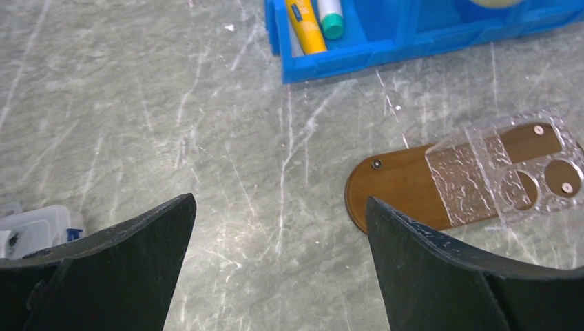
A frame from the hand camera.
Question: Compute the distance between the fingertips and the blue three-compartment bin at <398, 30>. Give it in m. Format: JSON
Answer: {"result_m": 0.295}

